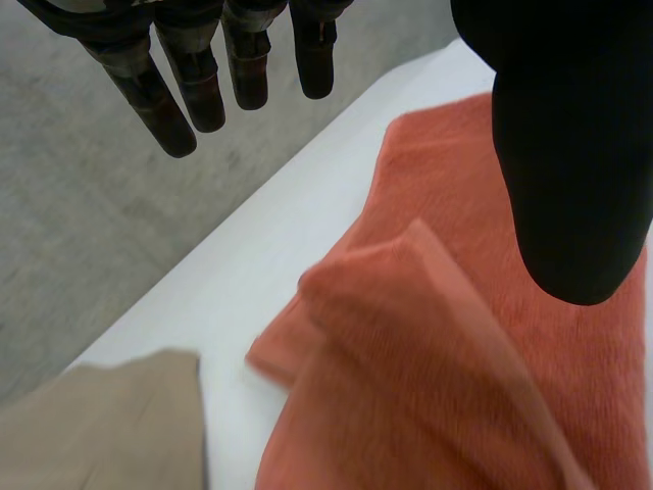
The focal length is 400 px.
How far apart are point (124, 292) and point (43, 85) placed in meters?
0.304

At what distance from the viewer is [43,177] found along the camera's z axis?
532 mm

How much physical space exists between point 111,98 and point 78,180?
0.418 feet

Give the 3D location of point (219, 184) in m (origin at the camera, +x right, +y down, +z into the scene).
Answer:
(-0.188, -0.112, 0.699)

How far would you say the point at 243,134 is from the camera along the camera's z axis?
0.719 meters

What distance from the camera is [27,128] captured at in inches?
20.31

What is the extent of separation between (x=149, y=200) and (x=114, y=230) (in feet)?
0.223

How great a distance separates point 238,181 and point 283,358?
50.5 cm

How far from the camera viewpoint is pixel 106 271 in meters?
0.595

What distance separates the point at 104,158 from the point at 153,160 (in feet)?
0.226

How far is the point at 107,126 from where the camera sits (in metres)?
0.574

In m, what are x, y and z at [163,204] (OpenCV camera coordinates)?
(-0.262, -0.070, 0.639)

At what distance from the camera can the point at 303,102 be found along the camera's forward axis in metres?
0.796

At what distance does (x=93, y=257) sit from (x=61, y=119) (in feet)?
0.636

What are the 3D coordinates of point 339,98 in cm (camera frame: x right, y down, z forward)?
(2.5, -32.2, 85.7)

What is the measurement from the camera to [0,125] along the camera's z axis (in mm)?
500

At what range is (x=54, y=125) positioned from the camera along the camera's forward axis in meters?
0.534

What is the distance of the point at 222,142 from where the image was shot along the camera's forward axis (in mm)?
695
